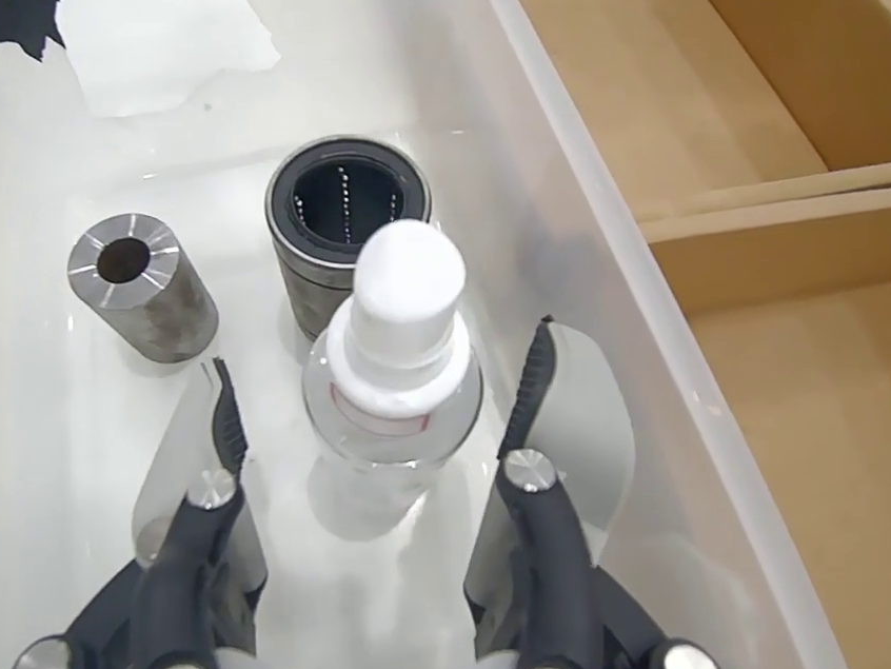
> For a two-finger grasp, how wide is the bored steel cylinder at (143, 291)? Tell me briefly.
3.6 centimetres
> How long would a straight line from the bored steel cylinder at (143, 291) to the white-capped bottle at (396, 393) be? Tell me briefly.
They're about 11.5 centimetres apart.
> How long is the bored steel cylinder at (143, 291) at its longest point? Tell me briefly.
It's 5.9 centimetres long.
